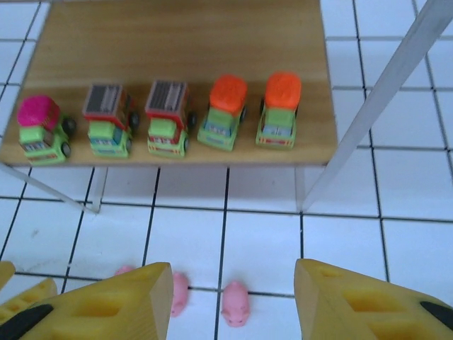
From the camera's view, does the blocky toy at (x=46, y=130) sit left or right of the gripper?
Left.
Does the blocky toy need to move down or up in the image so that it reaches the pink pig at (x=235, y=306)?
Down.
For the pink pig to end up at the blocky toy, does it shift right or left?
Left.
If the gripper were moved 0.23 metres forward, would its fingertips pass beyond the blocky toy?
Yes.
